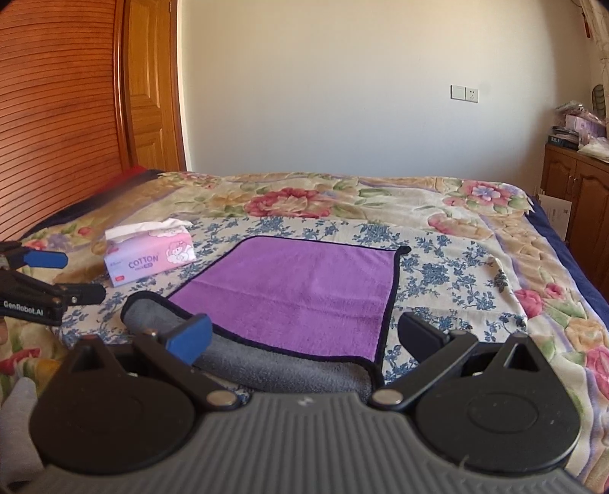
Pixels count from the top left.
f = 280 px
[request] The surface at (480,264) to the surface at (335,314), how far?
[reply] approx 286 mm
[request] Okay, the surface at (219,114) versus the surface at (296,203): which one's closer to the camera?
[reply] Looks like the surface at (296,203).
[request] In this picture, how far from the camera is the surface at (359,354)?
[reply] Approximately 264 mm.
